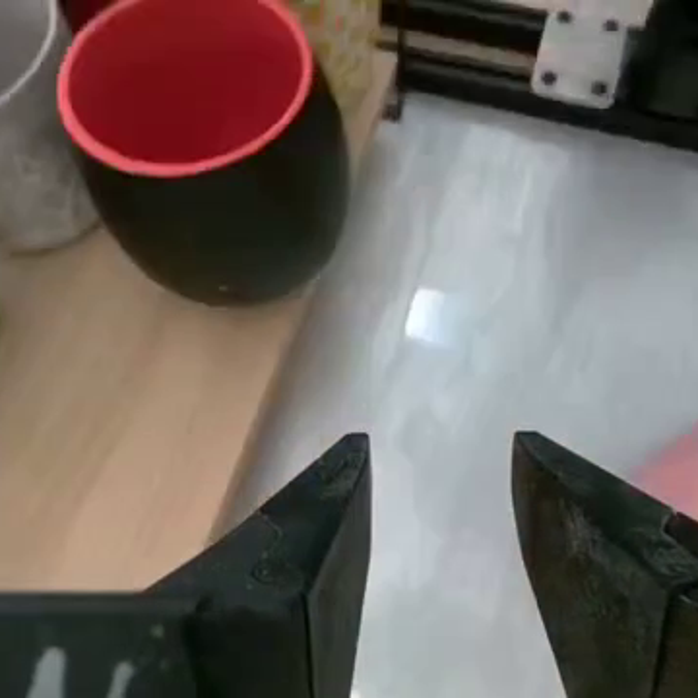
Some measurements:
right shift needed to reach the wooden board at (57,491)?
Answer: nope
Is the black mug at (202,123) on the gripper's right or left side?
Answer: left
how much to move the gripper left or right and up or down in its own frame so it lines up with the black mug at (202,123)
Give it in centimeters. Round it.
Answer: left 9 centimeters, up 6 centimeters
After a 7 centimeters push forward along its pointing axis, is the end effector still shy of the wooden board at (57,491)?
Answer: yep
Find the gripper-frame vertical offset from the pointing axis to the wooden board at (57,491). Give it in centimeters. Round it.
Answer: down 8 centimeters
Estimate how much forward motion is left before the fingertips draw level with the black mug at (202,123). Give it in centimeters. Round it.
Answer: 17 centimeters
